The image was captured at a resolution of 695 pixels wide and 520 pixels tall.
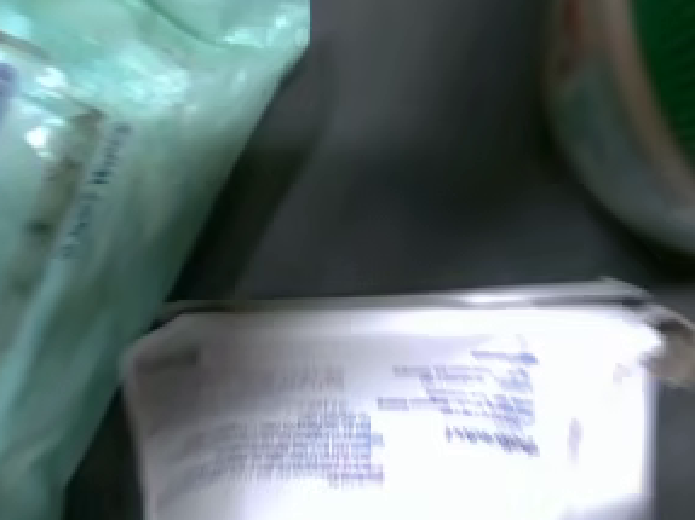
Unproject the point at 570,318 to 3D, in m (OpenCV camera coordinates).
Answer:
(0.033, 0.009, 0.117)

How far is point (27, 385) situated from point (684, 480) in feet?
0.358

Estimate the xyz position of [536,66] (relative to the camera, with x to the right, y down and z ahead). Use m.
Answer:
(0.031, -0.031, 0.130)

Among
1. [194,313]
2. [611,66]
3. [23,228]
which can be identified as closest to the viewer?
[611,66]

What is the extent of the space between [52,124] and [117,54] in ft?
0.045

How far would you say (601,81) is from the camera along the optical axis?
0.078 metres

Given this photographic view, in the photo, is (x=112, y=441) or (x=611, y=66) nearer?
(x=611, y=66)

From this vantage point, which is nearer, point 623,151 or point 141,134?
point 623,151

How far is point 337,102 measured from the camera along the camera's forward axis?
0.439 feet

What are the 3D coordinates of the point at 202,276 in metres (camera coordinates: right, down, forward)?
(-0.026, 0.003, 0.139)

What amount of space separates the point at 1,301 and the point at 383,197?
6.2cm

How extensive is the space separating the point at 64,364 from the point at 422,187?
64mm

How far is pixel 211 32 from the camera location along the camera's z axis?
0.118 metres

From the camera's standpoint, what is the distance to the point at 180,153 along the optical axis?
117 mm

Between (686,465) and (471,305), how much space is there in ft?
0.157

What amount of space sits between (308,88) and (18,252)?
0.176 ft

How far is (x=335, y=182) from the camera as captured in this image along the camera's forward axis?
0.135 metres

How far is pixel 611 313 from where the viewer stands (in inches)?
4.67

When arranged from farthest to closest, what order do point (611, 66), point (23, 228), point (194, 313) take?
point (194, 313), point (23, 228), point (611, 66)

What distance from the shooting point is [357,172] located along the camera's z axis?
134 mm

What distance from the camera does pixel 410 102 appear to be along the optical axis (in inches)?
5.21

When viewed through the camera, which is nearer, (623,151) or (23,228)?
(623,151)

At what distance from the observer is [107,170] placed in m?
0.113
